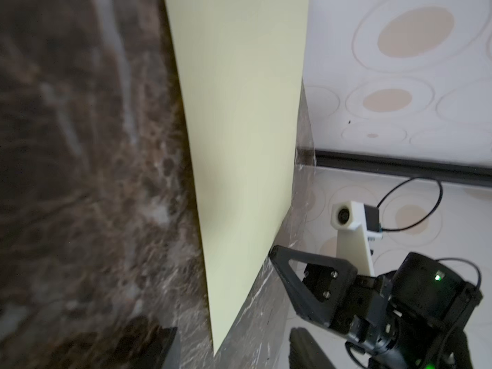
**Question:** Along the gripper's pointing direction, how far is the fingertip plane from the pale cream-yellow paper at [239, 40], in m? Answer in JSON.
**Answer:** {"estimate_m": 0.065}

